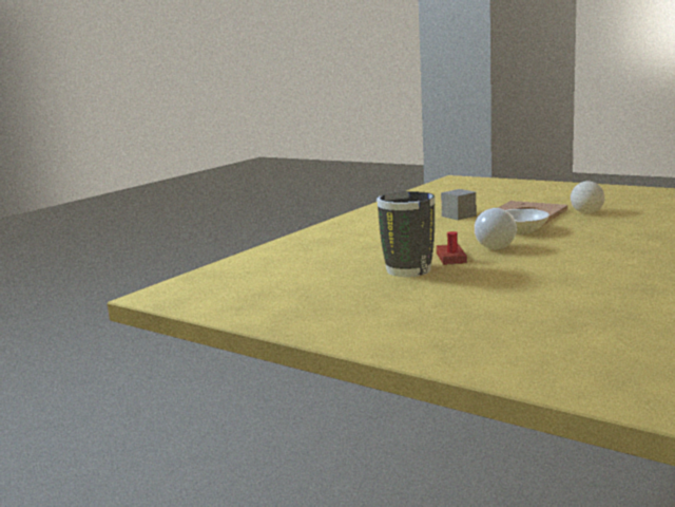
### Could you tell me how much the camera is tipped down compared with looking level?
16 deg.

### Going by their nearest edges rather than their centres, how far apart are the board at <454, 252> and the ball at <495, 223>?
0.03 metres.

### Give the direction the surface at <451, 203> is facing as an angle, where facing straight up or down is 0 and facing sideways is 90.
90 deg.

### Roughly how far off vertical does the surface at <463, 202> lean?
0 deg.

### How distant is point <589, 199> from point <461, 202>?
0.23 metres.

